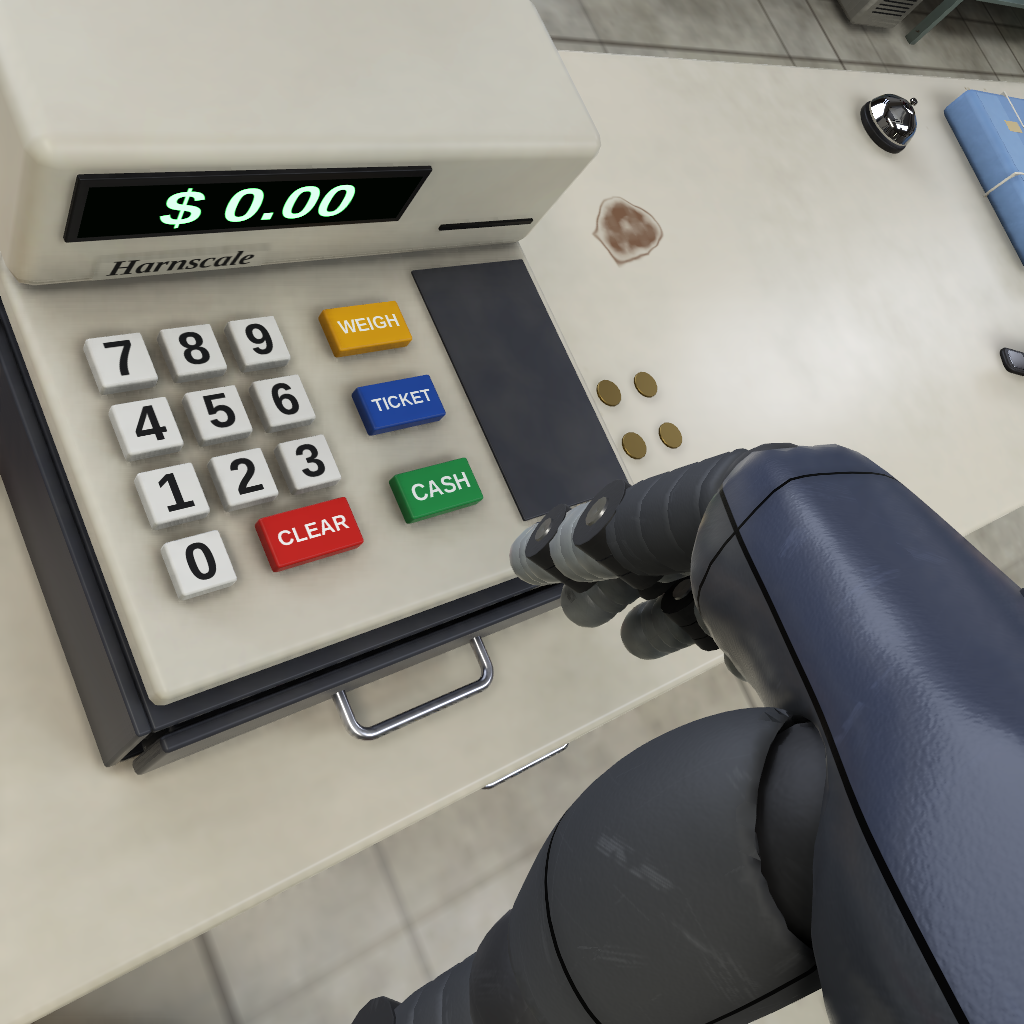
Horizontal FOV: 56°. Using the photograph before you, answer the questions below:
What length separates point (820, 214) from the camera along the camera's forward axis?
1205mm

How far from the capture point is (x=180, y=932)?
549 mm

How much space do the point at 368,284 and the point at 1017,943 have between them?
0.608 metres

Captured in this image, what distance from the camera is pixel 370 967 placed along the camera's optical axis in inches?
58.46

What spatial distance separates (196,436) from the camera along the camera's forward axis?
0.527m

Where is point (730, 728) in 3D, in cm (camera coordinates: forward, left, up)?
(10.0, -2.3, -2.3)

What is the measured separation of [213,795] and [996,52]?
4958mm

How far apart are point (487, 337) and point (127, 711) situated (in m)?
0.337

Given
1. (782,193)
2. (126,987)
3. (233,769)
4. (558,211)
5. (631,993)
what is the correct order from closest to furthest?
1. (631,993)
2. (233,769)
3. (558,211)
4. (782,193)
5. (126,987)

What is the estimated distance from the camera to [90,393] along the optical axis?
20.07 inches

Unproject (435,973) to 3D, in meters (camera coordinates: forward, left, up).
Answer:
(1.532, 0.122, -0.738)

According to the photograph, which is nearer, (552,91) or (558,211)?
(552,91)

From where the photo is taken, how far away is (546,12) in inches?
105.11

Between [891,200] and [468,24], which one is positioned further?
[891,200]

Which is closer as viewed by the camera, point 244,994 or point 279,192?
point 279,192

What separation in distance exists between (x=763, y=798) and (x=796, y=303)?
3.569 ft

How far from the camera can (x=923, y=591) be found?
0.326 ft

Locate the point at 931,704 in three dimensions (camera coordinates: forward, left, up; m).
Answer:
(0.085, -0.037, -0.017)

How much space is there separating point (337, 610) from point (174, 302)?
203 millimetres

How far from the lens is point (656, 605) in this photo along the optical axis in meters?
0.224

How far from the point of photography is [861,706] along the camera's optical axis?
0.297ft

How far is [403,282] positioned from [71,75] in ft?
0.817

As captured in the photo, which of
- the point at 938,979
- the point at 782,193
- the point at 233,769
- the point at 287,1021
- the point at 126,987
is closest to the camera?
the point at 938,979
